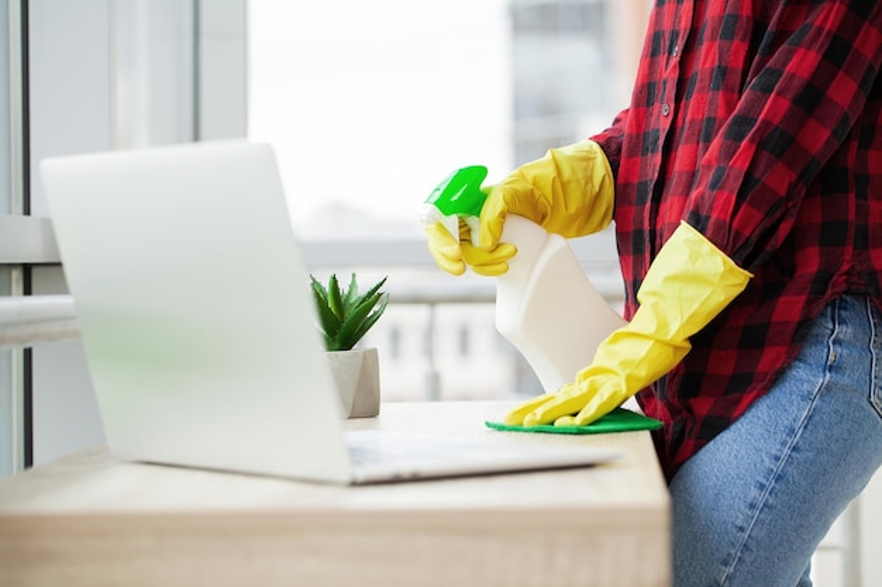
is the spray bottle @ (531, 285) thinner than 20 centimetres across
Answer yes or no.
yes
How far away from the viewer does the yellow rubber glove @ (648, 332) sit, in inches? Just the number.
61.7
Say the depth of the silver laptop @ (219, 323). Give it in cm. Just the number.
130.4
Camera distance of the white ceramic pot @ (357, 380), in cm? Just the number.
176.0
